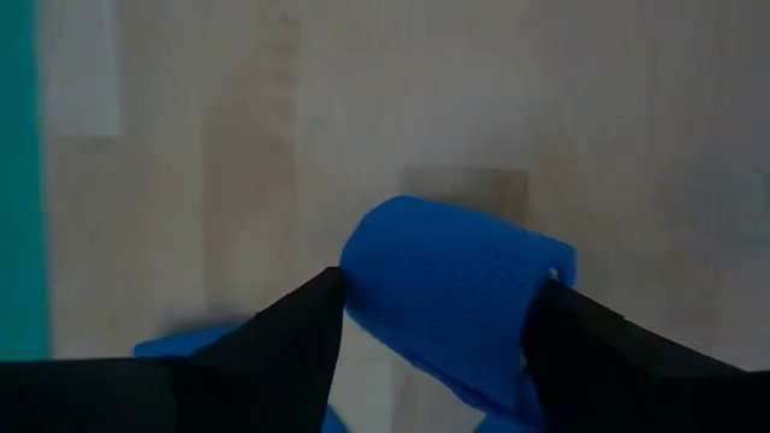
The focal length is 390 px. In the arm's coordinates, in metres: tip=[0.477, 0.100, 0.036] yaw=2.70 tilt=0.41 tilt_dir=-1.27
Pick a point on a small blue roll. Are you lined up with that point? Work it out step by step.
Small blue roll: pixel (448, 270)
Where the gripper would land: (425, 284)
Gap right in the picture ≈ 0.008 m
Gap up in the picture ≈ 0.007 m
Picture right, in the arm's axes = (cos(yaw), sin(yaw)) = (cos(2.70), sin(2.70)) = (-0.904, 0.427)
Picture up, in the arm's axes = (-sin(yaw), cos(yaw)) = (-0.427, -0.904)
Move = gap right × picture right + gap up × picture up = 0.008 × (-0.904, 0.427) + 0.007 × (-0.427, -0.904) = (-0.010, -0.003) m
New position = tip + move = (0.477, 0.100) + (-0.010, -0.003) = (0.467, 0.097) m
Length of the move = √((-0.010)² + (-0.003)²) = 0.010 m
Lined up (within 0.02 m)? 0.010 < 0.02, so yes
